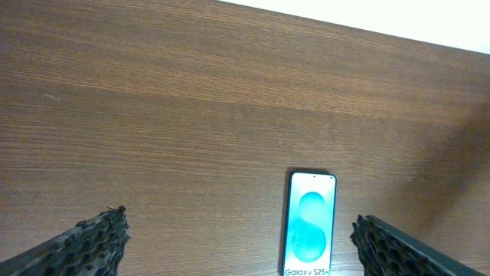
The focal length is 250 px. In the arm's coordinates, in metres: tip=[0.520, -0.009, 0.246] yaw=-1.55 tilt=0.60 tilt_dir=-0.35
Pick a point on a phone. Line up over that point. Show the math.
Phone: pixel (310, 225)
Spot straight below the gripper: (200, 180)
Error right in the image ≈ 0.162 m
Error up in the image ≈ -0.068 m
Image right, in the arm's axes = (cos(yaw), sin(yaw)) = (cos(-1.55), sin(-1.55)) = (0.021, -1.000)
Image up, in the arm's axes = (-sin(yaw), cos(yaw)) = (1.000, 0.021)
Move = error right × image right + error up × image up = 0.162 × (0.021, -1.000) + (-0.068) × (1.000, 0.021) = (-0.065, -0.163) m
Target = tip + move = (0.520, -0.009) + (-0.065, -0.163) = (0.455, -0.172) m
Distance to move = √((-0.065)² + (-0.163)²) = 0.175 m
Lined up before moving (within 0.02 m)? 0.175 ≥ 0.02, so no
